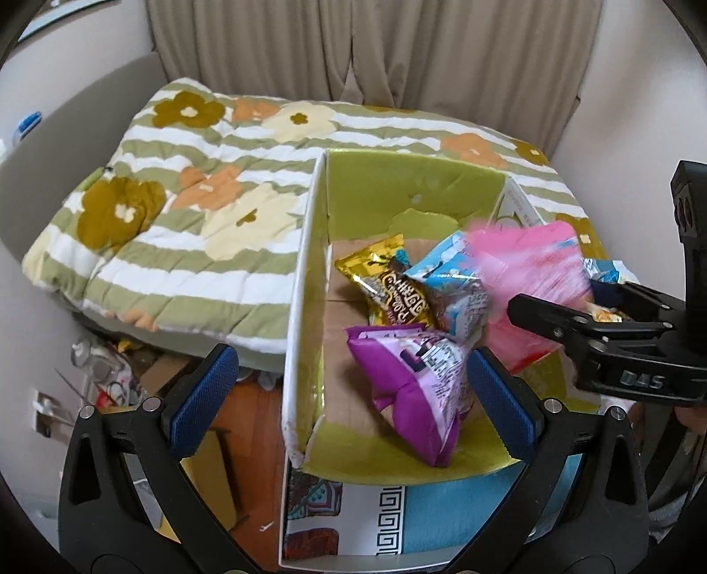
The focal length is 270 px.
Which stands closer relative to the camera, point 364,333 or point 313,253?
point 364,333

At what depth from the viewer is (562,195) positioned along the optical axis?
2.710 ft

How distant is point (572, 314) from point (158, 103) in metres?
1.228

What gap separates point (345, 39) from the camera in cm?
83.5

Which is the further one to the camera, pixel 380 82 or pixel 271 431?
pixel 380 82

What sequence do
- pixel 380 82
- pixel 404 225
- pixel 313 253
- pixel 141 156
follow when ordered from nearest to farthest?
pixel 313 253 → pixel 404 225 → pixel 141 156 → pixel 380 82

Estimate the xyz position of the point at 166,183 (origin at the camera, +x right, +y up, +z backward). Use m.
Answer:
(-0.518, 0.250, -0.592)

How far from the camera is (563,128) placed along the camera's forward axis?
96.8 cm

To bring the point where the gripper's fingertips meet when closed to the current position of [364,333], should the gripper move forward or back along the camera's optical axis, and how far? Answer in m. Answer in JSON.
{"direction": "forward", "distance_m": 0.055}

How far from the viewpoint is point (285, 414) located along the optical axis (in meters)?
0.128

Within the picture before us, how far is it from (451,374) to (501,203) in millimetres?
253

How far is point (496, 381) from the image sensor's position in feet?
0.265

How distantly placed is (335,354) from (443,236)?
0.218 m

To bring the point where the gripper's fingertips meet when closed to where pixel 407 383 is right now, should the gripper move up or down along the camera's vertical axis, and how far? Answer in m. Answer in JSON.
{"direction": "down", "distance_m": 0.039}

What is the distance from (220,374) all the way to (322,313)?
0.192 meters

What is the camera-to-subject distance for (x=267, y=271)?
1.739 feet

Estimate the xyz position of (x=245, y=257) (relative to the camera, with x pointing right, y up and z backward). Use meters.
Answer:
(-0.230, 0.036, -0.546)

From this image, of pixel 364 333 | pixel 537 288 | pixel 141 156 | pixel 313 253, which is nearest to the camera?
pixel 537 288

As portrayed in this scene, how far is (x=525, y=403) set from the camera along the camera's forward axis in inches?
2.57

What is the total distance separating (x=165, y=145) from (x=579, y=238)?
4.592ft

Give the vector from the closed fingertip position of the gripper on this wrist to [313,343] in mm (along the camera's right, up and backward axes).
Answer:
(-33, -21, -83)

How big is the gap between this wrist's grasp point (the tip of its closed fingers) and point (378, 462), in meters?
0.087

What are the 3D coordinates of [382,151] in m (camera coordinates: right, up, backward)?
(0.032, 0.137, -0.284)

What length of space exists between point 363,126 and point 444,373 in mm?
979

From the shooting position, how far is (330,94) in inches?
43.20

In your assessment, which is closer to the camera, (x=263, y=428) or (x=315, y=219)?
(x=315, y=219)

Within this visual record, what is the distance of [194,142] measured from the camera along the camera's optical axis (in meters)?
0.691
